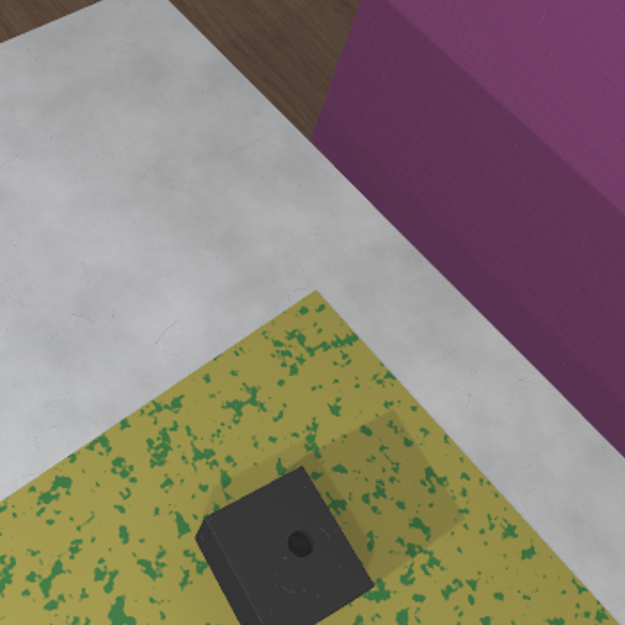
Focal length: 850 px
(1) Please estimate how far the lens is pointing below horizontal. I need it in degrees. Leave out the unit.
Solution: 58
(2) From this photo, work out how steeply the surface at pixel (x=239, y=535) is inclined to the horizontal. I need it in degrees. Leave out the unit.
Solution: 0
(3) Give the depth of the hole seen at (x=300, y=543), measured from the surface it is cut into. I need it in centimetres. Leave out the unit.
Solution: 1
